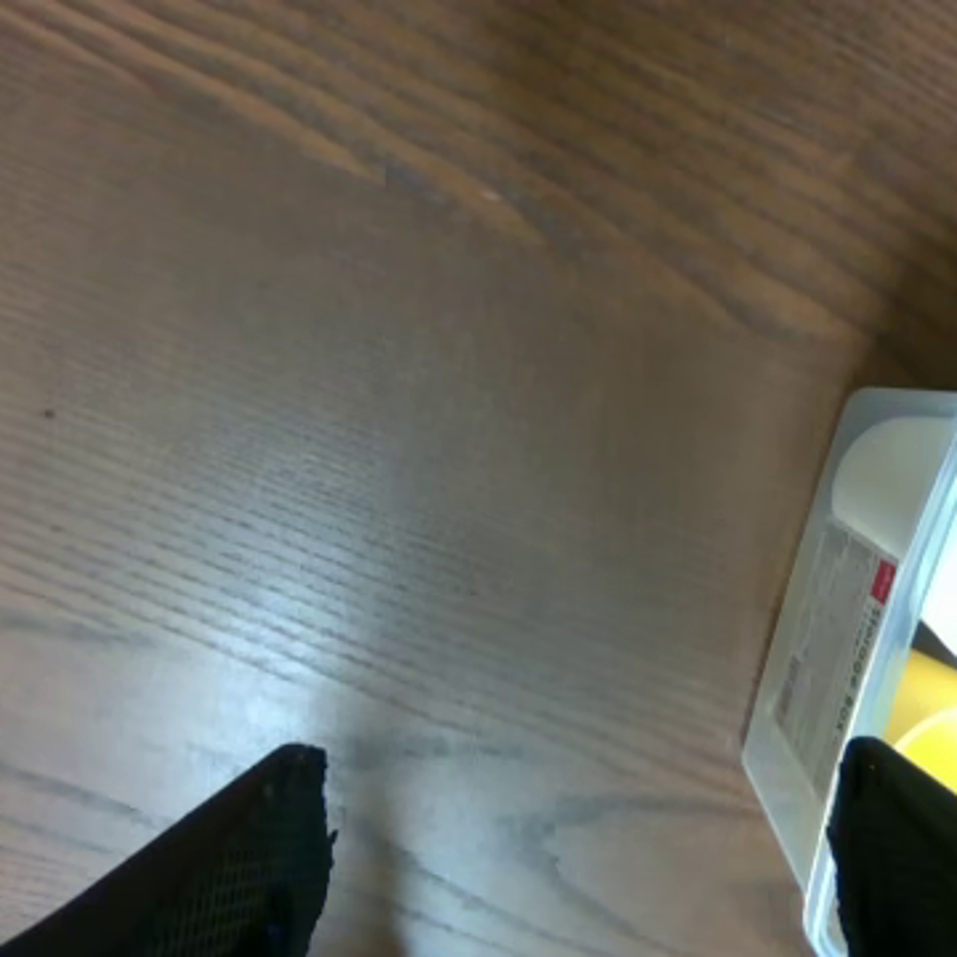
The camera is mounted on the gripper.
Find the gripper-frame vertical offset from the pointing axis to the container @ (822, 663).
4.3 inches down
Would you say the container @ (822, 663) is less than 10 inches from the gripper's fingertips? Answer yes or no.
yes
